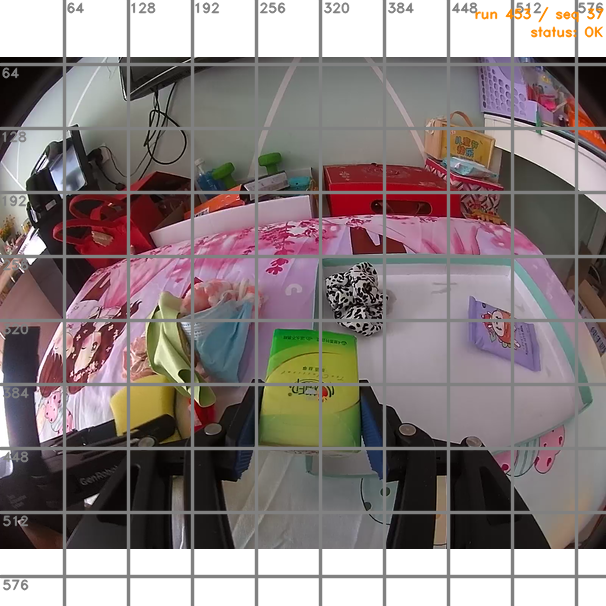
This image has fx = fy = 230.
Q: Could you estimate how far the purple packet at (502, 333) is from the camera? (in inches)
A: 6.6 in
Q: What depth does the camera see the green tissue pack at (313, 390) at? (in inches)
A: 4.1 in
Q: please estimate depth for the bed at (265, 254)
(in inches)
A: 13.6 in
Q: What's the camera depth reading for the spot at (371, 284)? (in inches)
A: 8.2 in
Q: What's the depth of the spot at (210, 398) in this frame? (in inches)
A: 6.7 in
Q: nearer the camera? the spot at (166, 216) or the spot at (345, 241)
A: The spot at (345, 241)
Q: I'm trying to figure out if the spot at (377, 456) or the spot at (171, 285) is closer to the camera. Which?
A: The spot at (377, 456)
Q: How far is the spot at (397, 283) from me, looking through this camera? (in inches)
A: 10.3 in
